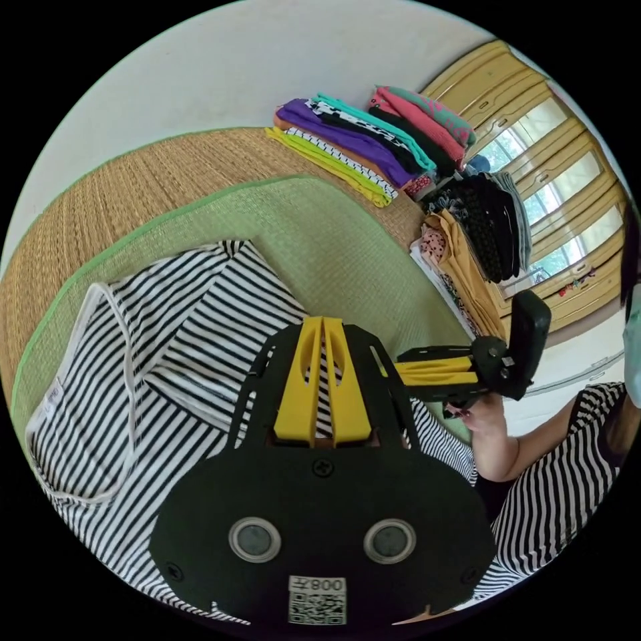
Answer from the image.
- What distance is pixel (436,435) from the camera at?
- 0.215 m.
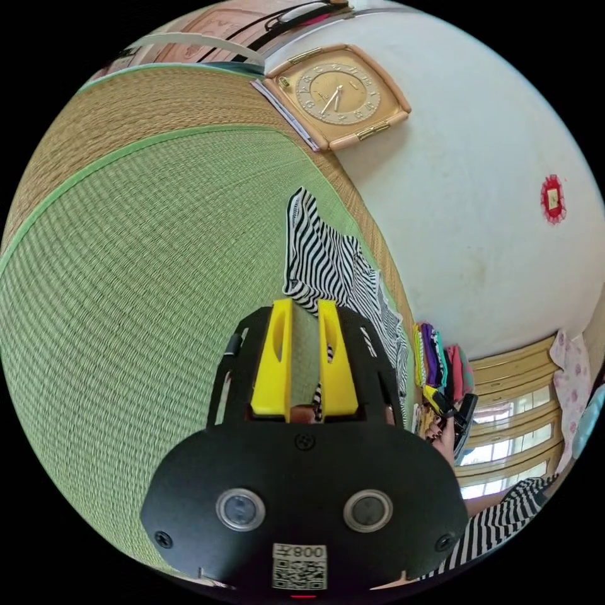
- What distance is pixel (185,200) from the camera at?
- 0.115 m.
